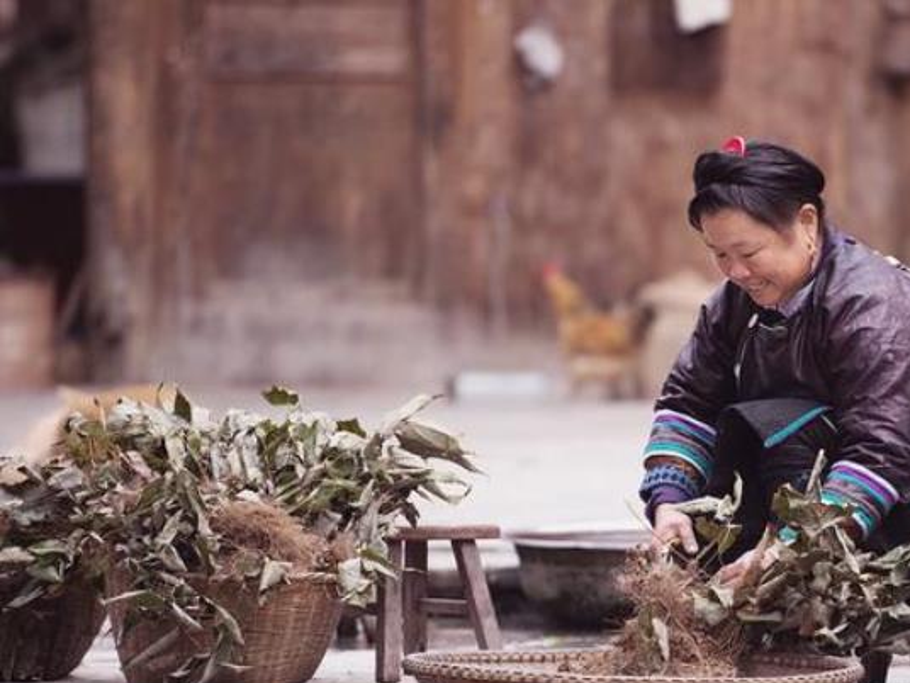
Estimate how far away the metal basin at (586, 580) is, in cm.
1172.9
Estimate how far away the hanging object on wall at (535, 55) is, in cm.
2610.6
